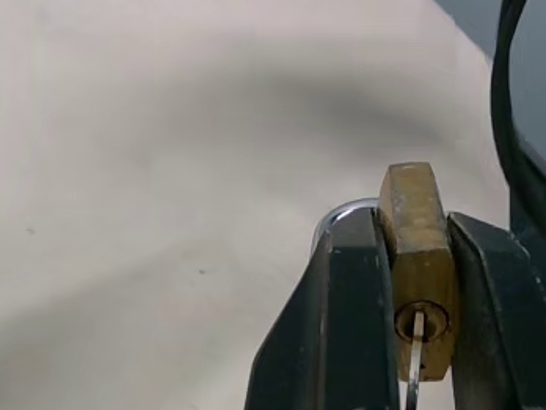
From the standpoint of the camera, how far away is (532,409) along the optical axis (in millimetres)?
59

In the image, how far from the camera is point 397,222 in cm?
9.3

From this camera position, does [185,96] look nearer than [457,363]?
No

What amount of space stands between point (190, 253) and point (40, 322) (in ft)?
0.21

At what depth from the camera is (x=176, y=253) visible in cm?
23.7

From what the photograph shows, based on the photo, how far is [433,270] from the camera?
0.278 feet

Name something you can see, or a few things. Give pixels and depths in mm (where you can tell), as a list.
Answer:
- silvery shackle (355, 205)
- key (411, 388): 84 mm
- brass padlock (418, 261): 85 mm

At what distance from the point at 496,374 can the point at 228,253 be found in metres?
0.19

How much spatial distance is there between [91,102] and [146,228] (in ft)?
0.19

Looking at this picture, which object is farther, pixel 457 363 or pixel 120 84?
pixel 120 84

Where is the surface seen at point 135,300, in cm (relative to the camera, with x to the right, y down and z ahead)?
(-4.5, 3.2, 21.6)

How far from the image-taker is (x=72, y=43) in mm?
262

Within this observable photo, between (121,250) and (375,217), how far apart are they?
5.63 inches

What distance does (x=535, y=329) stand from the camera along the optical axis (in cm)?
6.7

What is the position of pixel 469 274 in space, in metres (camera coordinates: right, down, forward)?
(0.026, 0.009, 0.081)

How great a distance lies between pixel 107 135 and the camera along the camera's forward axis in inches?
9.75

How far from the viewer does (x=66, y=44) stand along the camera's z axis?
25.9cm
